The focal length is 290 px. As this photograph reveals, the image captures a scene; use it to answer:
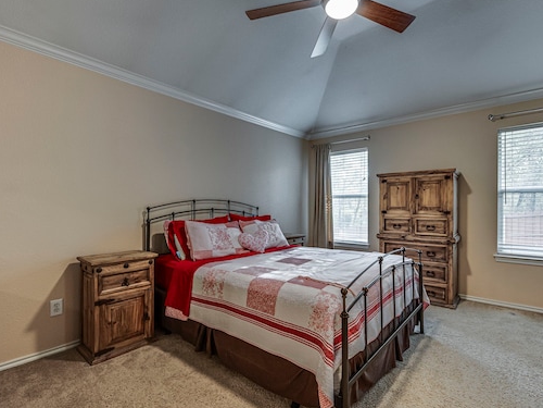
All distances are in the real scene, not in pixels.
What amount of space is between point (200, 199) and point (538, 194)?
4.24 meters

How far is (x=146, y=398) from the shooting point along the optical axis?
195cm

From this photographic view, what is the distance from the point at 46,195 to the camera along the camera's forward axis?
2601mm

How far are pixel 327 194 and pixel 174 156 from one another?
109 inches

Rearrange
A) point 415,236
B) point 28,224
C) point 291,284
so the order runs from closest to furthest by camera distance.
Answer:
1. point 291,284
2. point 28,224
3. point 415,236

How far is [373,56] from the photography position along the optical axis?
3.63 meters

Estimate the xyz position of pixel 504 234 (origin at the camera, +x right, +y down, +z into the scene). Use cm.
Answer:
(305, 40, 359)

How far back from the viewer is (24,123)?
8.22 ft

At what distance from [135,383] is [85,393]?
1.01 ft

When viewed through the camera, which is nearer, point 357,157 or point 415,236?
point 415,236

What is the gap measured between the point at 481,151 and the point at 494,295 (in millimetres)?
1909

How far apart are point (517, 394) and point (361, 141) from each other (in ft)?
12.6

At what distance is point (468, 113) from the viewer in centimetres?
384

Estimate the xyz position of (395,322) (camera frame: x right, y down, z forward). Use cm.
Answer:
(103, 98, 230)

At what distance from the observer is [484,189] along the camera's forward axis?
3694mm

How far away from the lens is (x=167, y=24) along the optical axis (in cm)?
277

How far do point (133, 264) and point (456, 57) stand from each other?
419 cm

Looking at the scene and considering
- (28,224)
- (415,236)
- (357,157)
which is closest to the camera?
(28,224)

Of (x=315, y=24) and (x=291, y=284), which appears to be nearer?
(x=291, y=284)

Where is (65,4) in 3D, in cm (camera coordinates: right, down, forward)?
(-164, -159, 239)

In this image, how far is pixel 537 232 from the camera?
3.39m

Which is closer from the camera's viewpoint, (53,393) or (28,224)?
(53,393)

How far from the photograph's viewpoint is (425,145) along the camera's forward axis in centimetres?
420
